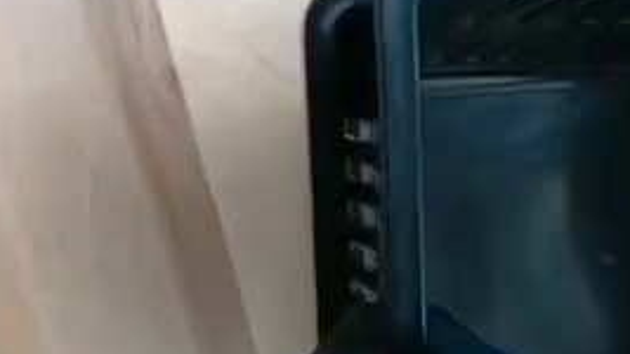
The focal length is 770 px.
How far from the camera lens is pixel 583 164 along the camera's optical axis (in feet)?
0.514

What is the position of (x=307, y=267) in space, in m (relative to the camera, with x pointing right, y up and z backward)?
(-0.001, -0.020, -0.168)

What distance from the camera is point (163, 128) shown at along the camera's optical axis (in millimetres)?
162

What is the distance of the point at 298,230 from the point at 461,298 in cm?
3.8

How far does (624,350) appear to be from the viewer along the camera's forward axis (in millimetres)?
161

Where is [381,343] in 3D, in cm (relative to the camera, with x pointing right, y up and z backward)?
(0.8, -2.0, -8.9)

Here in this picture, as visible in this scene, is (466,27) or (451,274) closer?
(466,27)

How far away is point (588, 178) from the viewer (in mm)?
157

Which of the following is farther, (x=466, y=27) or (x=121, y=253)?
(x=121, y=253)

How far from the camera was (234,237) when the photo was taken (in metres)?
0.166

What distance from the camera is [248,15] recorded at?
16.2 cm

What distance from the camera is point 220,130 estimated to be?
16.4cm

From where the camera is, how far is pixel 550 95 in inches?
6.06

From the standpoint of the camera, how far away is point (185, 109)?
16.2cm

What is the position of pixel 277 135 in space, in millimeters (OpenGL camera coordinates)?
(-8, 9, -165)

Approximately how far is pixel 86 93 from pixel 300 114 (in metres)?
0.045

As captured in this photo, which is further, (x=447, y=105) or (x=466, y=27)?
(x=447, y=105)

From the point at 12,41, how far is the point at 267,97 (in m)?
0.053

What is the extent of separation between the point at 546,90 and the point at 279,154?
0.057 m

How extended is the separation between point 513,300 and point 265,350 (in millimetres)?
55
